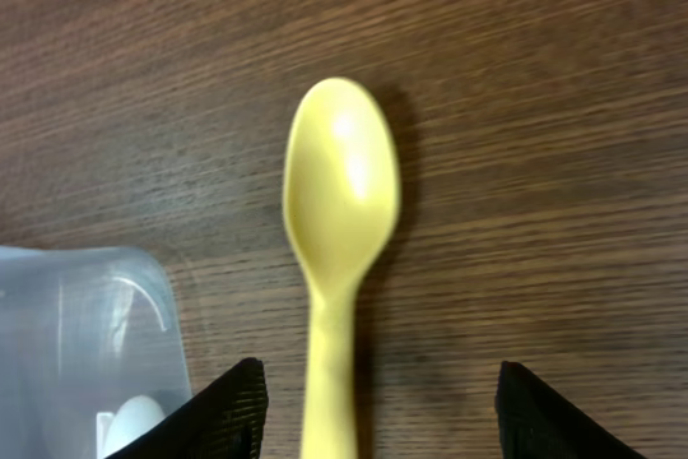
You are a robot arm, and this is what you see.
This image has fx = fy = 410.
### For reaching the yellow spoon located at <340, 189>, does the container located at <80, 349> go up or down in the picture?
up

### To bring the container located at <80, 349> to the yellow spoon located at <340, 189>, is the motion to the right or to the left in the image?
right

